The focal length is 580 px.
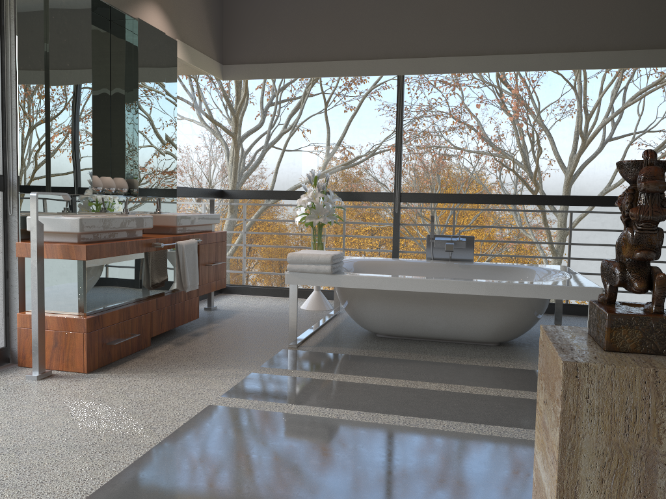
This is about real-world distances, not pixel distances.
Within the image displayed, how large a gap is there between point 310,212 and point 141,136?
1.54m

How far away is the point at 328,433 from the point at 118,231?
1.95 m

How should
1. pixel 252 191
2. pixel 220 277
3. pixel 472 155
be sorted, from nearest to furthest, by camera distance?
pixel 220 277
pixel 252 191
pixel 472 155

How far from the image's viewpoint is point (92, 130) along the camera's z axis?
3.82 meters

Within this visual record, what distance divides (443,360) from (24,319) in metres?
2.46

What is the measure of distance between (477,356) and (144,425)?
214 cm

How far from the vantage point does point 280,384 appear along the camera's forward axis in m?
3.04

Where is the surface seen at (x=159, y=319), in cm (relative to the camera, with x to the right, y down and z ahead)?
(-117, 51, 389)

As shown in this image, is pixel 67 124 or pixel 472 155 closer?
pixel 67 124

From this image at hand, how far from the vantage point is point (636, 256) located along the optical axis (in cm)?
107

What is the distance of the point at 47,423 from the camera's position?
8.04 feet

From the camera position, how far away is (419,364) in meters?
3.49

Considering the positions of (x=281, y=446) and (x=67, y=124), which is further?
(x=67, y=124)

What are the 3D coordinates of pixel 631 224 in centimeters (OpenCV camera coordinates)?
(57, -4, 109)

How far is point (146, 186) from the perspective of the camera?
4.48 m

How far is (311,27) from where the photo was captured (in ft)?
18.3

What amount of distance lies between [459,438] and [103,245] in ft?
7.12

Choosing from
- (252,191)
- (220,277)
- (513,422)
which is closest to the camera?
(513,422)

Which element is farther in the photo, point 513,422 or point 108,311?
point 108,311

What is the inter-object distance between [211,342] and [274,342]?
1.41 feet

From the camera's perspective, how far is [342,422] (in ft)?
8.35

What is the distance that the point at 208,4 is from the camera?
17.9ft

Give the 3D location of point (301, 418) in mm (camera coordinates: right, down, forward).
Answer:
(-141, 781, 2571)
